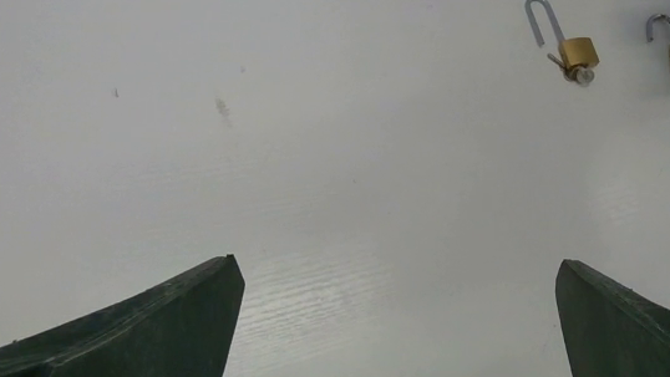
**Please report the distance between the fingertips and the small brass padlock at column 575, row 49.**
38.9 cm

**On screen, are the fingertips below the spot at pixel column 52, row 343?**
no

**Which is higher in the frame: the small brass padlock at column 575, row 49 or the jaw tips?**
the small brass padlock at column 575, row 49

